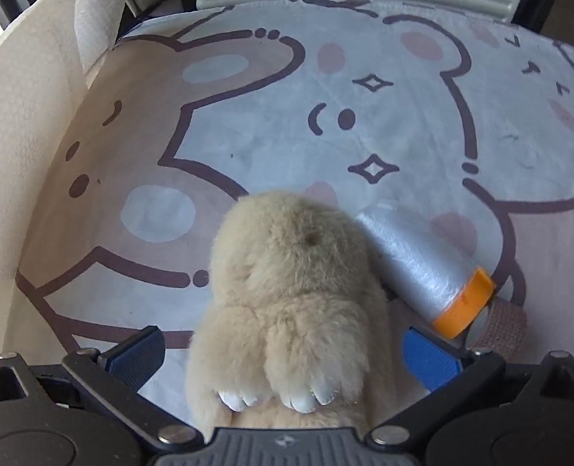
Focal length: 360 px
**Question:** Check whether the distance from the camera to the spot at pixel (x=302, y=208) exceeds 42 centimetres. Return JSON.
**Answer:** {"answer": false}

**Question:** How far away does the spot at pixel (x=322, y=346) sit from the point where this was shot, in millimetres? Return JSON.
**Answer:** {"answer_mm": 142}

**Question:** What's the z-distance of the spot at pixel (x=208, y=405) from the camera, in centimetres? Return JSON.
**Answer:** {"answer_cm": 16.2}

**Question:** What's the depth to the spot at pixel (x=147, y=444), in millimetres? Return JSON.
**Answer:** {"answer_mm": 55}

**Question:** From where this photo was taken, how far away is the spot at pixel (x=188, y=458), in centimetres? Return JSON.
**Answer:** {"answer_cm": 5.0}

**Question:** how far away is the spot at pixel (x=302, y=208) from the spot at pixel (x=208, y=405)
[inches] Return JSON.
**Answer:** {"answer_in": 4.3}

